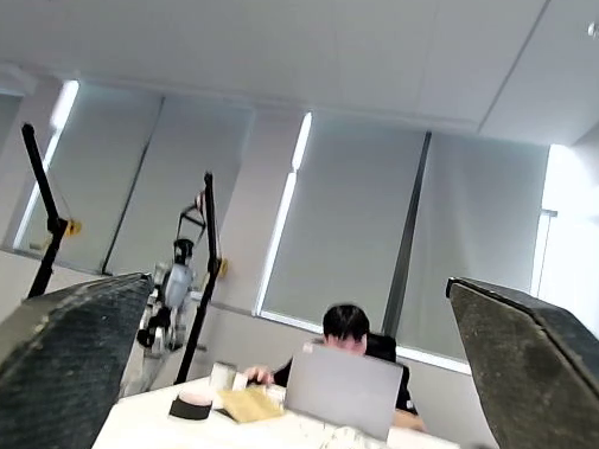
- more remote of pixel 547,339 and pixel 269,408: pixel 269,408
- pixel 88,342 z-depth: 6.8 cm
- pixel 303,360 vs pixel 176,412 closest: pixel 176,412
